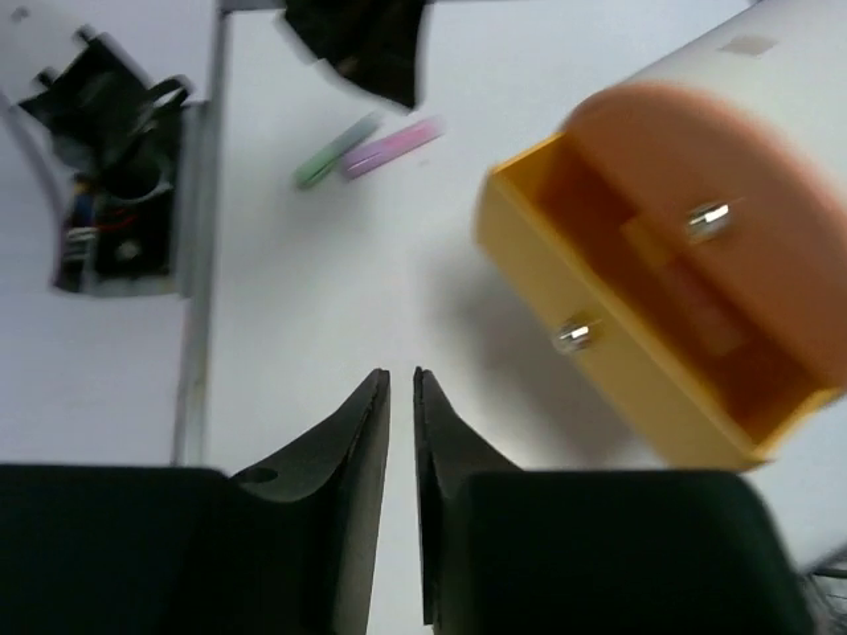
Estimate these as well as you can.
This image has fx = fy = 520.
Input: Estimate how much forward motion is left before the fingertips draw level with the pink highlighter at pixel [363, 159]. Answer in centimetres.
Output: approximately 37.7 centimetres
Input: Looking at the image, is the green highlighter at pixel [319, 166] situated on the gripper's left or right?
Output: left
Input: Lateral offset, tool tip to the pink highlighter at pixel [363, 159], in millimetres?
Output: left by 57 millimetres
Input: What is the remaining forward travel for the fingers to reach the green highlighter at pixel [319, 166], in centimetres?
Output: approximately 36.8 centimetres
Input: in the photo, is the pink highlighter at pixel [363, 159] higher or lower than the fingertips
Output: higher
